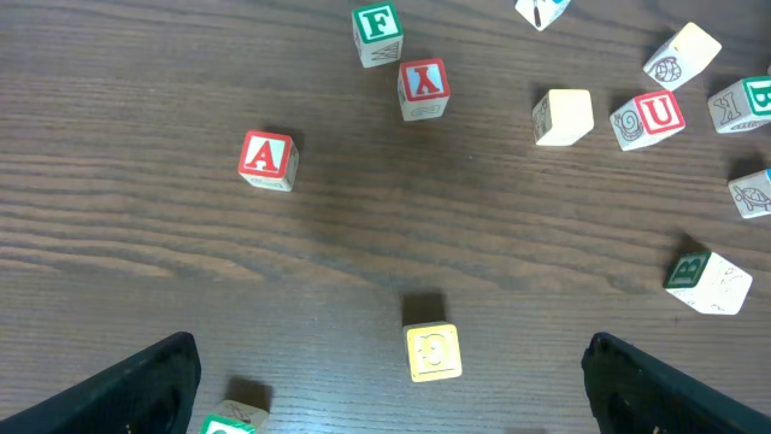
Question: If a spotlight sweeping sideways lit the block located at (x=683, y=56) first and then the yellow-faced cube located at (x=429, y=338), which way was it moving, left or right?
Answer: Left.

Question: Which side of the photo, top or bottom, should a crop start from so that the block located at (x=683, y=56) disappears before the yellow-faced cube located at (x=429, y=338)?
Answer: Top.

Question: Consider two statements: the block located at (x=683, y=56) is to the right of the yellow-faced cube located at (x=429, y=338), and the block located at (x=683, y=56) is to the left of the yellow-faced cube located at (x=429, y=338). Which statement fails, the second claim or the first claim?
Answer: The second claim.

